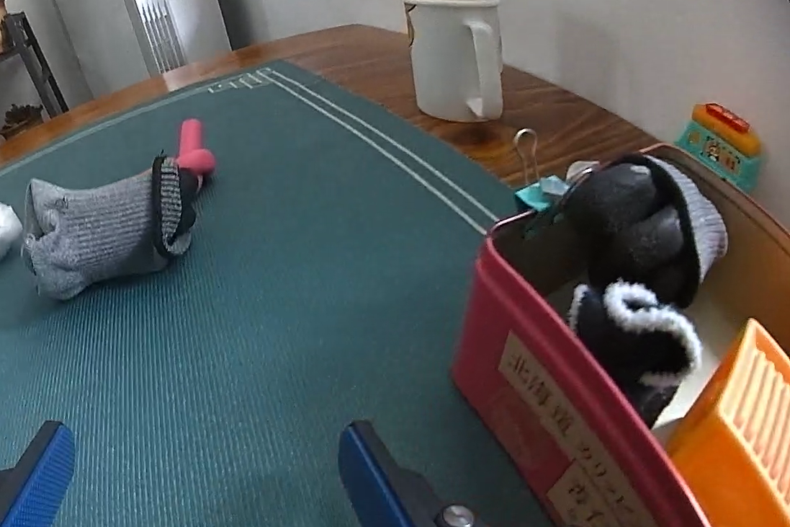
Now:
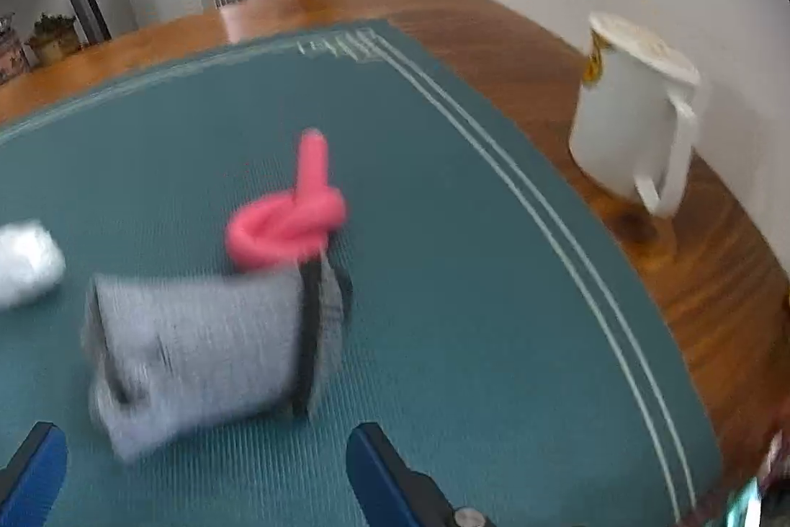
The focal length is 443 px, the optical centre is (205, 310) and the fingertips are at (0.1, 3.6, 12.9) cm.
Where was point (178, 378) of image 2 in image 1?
[76, 220]
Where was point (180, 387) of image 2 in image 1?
[77, 226]
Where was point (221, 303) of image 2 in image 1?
[105, 188]
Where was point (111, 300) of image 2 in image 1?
[38, 186]
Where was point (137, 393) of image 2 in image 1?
[49, 228]
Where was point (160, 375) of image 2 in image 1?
[64, 216]
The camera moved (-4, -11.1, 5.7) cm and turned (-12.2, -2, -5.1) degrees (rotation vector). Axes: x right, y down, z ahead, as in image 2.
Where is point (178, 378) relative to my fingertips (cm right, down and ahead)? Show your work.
Same point in image 1: (76, 220)
Lens distortion: small
With the camera's turn undone = (76, 220) rotated by (12.2, 2, 5.1) degrees = (97, 106)
Shift in y = 106 - 378 = -272 px
Pixels from centre = 106 - 310 = -204 px
Depth = (focal length * move down - pixels from centre * move ahead) / shift = (443 * (-11.1) - (-204) * 5.7) / (-272) = (-4917.3 - (-1162.8)) / (-272) = -3754.5 / (-272) = 13.8 cm
Right of the camera = (x - centre x) * depth / focal length = (178 - 205) * 13.8 / 443 = -0.8 cm
Down from the camera = (y - centre y) * depth / focal length = (378 - 310) * 13.8 / 443 = 2.1 cm
Offset = (right, down, depth) - fingertips = (-0.8, 2.1, 13.8) - (0.1, 3.6, 12.9) = (-0.9, -1.5, 0.9) cm
Would the fingertips close on that exact spot? maybe
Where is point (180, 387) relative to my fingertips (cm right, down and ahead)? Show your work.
Same point in image 1: (77, 226)
Lens distortion: small
With the camera's turn undone = (77, 226) rotated by (12.2, 2, 5.1) degrees = (98, 113)
Shift in y = 113 - 387 = -274 px
Pixels from centre = 113 - 310 = -197 px
Depth = (focal length * move down - pixels from centre * move ahead) / shift = (443 * (-11.1) - (-197) * 5.7) / (-274) = (-4917.3 - (-1122.9)) / (-274) = -3794.4 / (-274) = 13.8 cm
Right of the camera = (x - centre x) * depth / focal length = (180 - 205) * 13.8 / 443 = -0.8 cm
Down from the camera = (y - centre y) * depth / focal length = (387 - 310) * 13.8 / 443 = 2.4 cm
Offset = (right, down, depth) - fingertips = (-0.8, 2.4, 13.8) - (0.1, 3.6, 12.9) = (-0.9, -1.2, 0.9) cm
Would the fingertips close on that exact spot? maybe
